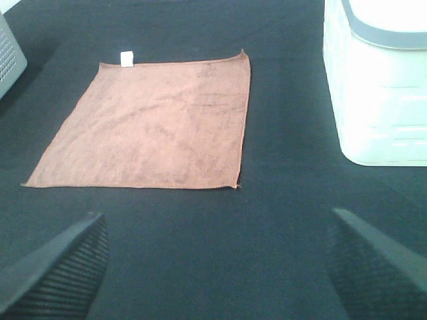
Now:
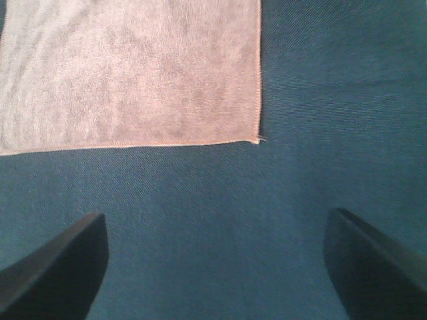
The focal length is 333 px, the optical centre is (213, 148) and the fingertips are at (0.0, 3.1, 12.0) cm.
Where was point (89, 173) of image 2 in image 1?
[106, 202]
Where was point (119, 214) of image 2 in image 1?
[123, 231]
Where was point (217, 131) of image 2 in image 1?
[208, 182]
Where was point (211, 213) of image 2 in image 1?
[195, 233]
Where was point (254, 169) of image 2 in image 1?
[231, 206]
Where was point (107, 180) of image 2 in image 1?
[119, 208]
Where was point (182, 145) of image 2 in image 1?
[182, 188]
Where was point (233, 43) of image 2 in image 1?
[227, 139]
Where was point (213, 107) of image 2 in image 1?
[208, 169]
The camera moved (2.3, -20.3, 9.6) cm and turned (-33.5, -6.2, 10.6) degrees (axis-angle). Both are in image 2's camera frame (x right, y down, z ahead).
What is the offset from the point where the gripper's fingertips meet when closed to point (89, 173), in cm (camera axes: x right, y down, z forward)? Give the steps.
Match in image 1: (106, 202)
Lens distortion: small
With the camera's turn undone = (106, 202) rotated by (33.5, 6.2, -10.6) degrees = (133, 17)
Shift in y = 17 - 173 = -156 px
Pixels from centre = 17 - 148 = -131 px
Depth = (focal length * move down - pixels from centre * move ahead) / shift = (333 * (-20.3) - (-131) * 9.6) / (-156) = (-6759.9 - (-1257.6)) / (-156) = -5502.3 / (-156) = 35.3 cm
Right of the camera ~ -13.0 cm
Down from the camera ~ 2.6 cm
From the fingertips = (right, down, depth) - fingertips = (-13.0, 2.6, 35.3) - (0.0, 3.1, 12.0) = (-13.0, -0.5, 23.3) cm
Would the fingertips close on that exact spot? no
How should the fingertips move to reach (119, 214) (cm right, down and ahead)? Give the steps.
Match in image 1: (123, 231)
Lens distortion: small
With the camera's turn undone = (123, 231) rotated by (33.5, 6.2, -10.6) degrees = (158, 44)
Shift in y = 44 - 214 = -170 px
Pixels from centre = 44 - 148 = -104 px
Depth = (focal length * move down - pixels from centre * move ahead) / shift = (333 * (-20.3) - (-104) * 9.6) / (-170) = (-6759.9 - (-998.4)) / (-170) = -5761.5 / (-170) = 33.9 cm
Right of the camera = (x - centre x) * depth / focal length = (119 - 213) * 33.9 / 333 = -9.6 cm
Down from the camera = (y - centre y) * depth / focal length = (214 - 148) * 33.9 / 333 = 6.7 cm
From the fingertips = (right, down, depth) - fingertips = (-9.6, 6.7, 33.9) - (0.0, 3.1, 12.0) = (-9.6, 3.6, 21.9) cm
Would the fingertips close on that exact spot? no
